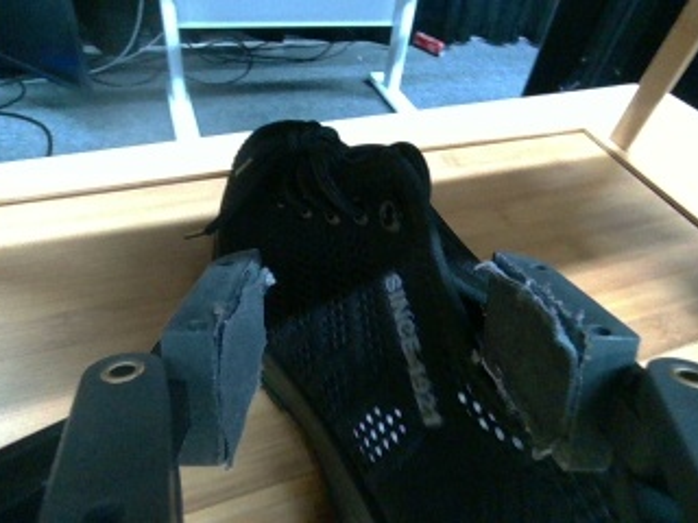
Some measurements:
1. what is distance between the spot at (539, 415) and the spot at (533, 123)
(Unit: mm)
359 millimetres
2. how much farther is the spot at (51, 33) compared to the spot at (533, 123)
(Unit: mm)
803 millimetres
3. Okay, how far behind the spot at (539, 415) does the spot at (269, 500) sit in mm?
88 millimetres
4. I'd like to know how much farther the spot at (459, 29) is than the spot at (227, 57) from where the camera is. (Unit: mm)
497 millimetres
